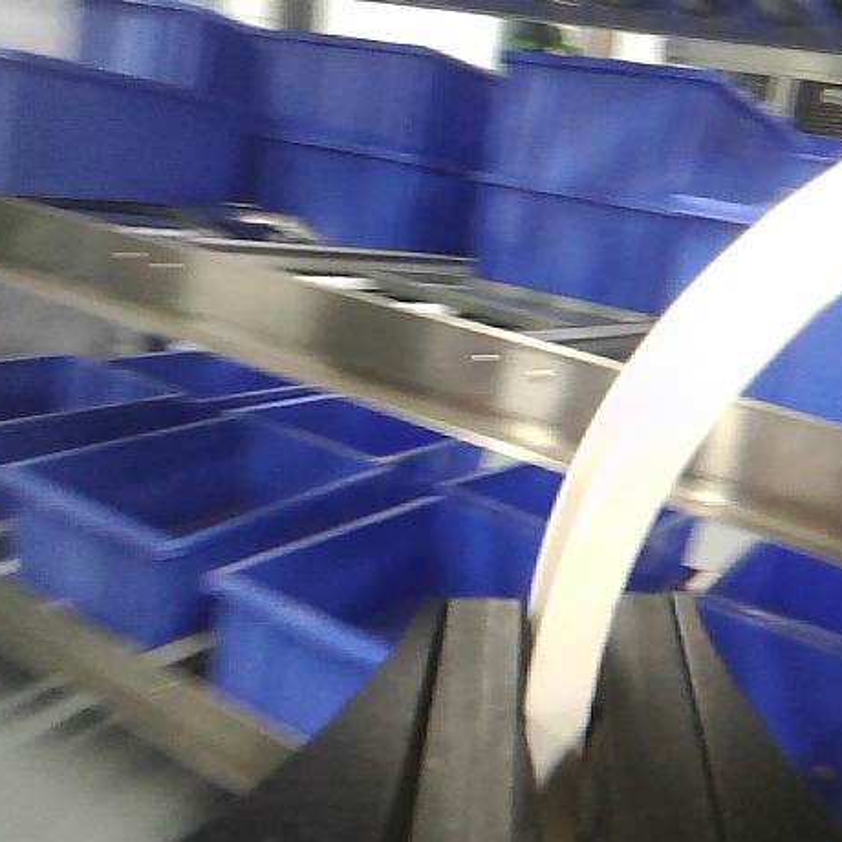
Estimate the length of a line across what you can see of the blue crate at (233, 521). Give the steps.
Actual span ≈ 58.9 cm
Endpoints: (21, 568), (392, 486)
Apparent span = √((392 − 21)² + (568 − 486)²) = 380 px
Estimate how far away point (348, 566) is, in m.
1.31
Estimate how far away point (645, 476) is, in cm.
9.2
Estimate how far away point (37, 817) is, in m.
1.33
